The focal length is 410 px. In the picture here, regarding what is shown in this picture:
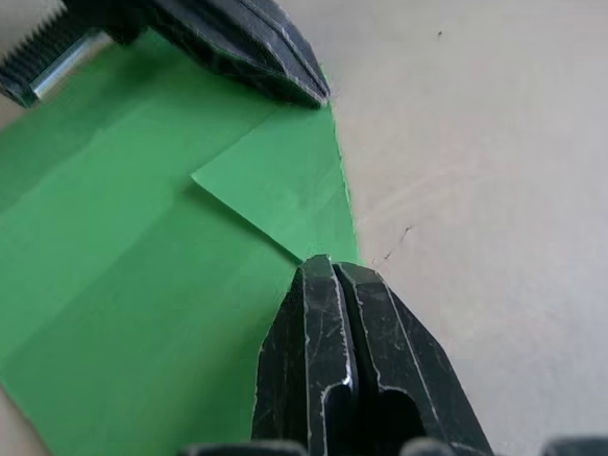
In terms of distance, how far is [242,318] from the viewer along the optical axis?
10.8cm

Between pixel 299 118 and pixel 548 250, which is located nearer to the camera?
pixel 548 250

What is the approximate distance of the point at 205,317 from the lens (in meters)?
0.11

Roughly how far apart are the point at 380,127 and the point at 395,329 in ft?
0.28

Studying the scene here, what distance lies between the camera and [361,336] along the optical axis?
0.07m

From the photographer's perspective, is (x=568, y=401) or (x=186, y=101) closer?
(x=568, y=401)

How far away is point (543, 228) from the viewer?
0.11 metres

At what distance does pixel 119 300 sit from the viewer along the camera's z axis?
0.371ft

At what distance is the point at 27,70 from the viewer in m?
0.13

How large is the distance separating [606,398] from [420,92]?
103 mm

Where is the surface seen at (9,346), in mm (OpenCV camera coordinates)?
(-80, 32, 110)

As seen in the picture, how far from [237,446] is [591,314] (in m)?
0.10

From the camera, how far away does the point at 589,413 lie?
90 millimetres

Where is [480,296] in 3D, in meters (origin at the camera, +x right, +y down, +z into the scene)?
(0.046, 0.018, 0.107)

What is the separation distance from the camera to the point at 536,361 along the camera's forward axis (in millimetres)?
97

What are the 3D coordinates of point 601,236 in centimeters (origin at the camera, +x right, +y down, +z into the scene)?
(8.2, 0.2, 11.0)

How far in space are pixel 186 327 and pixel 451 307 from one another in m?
0.07

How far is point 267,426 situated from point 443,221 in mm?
83

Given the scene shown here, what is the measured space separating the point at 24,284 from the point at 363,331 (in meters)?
0.10

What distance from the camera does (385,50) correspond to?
153 millimetres

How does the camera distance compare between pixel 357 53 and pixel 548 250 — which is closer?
pixel 548 250
